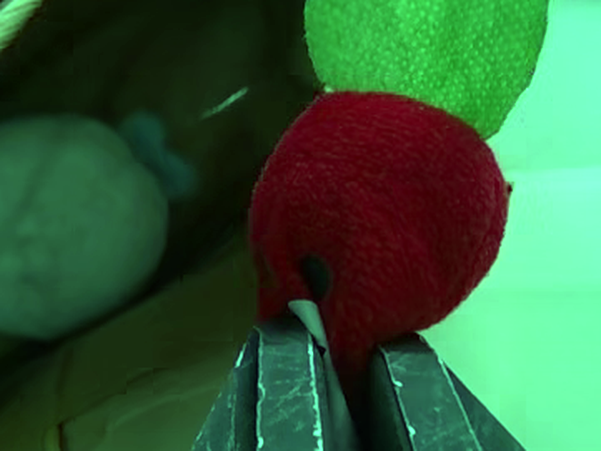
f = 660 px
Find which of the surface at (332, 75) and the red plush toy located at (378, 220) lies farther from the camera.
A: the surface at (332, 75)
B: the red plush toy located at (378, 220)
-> A
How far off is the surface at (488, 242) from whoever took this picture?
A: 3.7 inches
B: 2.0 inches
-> A
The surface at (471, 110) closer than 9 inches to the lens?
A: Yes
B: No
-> A
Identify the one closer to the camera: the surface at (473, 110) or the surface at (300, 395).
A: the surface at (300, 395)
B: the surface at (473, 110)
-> A
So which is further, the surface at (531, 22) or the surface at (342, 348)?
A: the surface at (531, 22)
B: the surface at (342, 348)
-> A
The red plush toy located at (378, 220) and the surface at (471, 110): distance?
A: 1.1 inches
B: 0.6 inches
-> A
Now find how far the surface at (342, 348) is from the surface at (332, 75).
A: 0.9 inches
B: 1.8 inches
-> B
